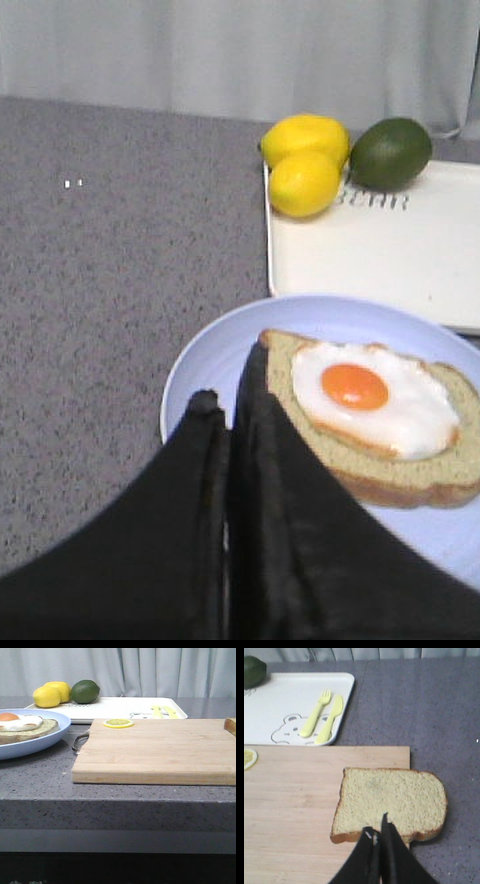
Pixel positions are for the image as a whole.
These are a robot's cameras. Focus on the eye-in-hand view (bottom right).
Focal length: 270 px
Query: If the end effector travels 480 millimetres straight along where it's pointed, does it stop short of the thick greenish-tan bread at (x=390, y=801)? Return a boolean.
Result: False
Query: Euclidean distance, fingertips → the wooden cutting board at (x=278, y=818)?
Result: 283 millimetres
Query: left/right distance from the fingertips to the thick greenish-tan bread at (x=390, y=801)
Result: 16 millimetres right
